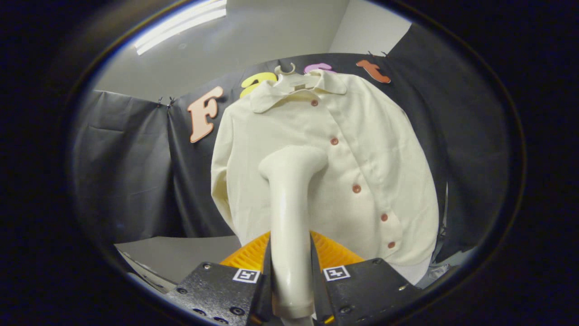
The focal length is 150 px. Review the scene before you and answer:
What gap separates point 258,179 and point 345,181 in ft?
0.470

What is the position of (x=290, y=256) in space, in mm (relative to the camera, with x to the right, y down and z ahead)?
(-2, 73, 92)

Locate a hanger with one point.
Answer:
[287,79]

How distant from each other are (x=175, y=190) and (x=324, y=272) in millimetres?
772

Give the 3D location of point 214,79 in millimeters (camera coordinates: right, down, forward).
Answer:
(-520, -681, 704)

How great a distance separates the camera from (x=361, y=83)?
11.60 inches

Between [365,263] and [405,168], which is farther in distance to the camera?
[405,168]

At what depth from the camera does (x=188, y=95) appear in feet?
2.268

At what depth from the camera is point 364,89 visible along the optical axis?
0.284 metres

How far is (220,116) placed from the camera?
2.074 ft

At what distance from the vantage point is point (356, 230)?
0.206 metres

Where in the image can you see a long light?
(180,25)

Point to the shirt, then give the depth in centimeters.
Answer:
(362,149), 24.3 centimeters

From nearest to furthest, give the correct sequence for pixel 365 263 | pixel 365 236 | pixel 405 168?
pixel 365 263, pixel 365 236, pixel 405 168

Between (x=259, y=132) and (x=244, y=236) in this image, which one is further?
(x=259, y=132)

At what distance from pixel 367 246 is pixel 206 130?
0.797 m

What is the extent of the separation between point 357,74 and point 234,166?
885 millimetres

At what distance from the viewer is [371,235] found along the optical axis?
0.648 ft

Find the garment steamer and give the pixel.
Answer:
[290, 217]

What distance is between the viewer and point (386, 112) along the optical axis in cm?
26.0

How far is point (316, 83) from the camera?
0.291 meters
